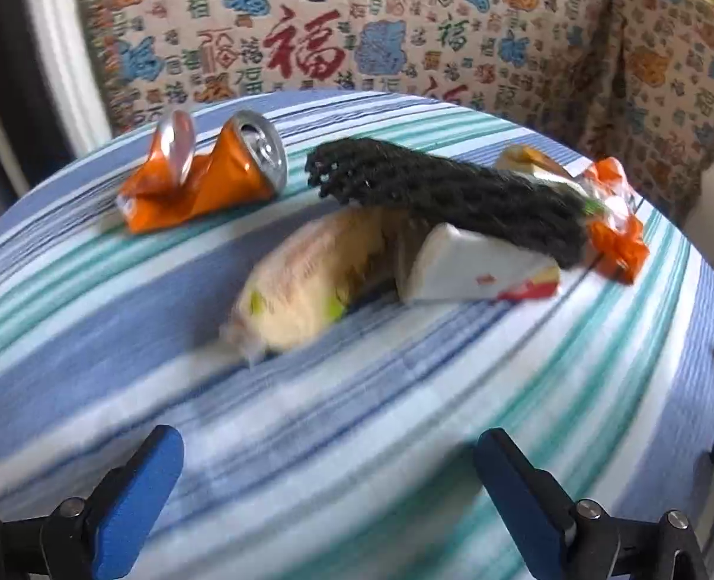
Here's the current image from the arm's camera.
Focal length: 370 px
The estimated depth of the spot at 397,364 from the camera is 0.130 metres.
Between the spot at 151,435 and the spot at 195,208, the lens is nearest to the spot at 151,435.
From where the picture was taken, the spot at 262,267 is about 0.119 metres away.
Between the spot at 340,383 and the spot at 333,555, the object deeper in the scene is the spot at 340,383.
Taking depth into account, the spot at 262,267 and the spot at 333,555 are 0.093 metres apart.
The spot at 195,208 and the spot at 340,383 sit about 0.113 metres from each other.
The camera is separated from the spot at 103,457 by 0.095 metres.
